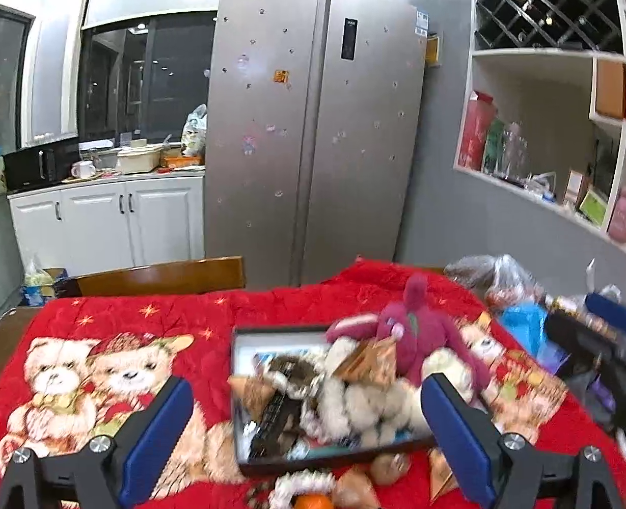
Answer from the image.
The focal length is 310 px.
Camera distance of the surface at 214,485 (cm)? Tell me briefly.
About 23.9 centimeters from the camera.
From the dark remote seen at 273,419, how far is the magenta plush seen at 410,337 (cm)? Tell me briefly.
roughly 19.2 centimeters
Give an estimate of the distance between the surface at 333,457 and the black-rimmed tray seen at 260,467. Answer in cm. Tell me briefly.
Best guess: 7.3 centimeters.
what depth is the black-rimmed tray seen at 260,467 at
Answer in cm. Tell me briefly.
Approximately 24.5 centimeters.
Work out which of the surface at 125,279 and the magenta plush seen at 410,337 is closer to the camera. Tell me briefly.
The magenta plush seen at 410,337, I think.
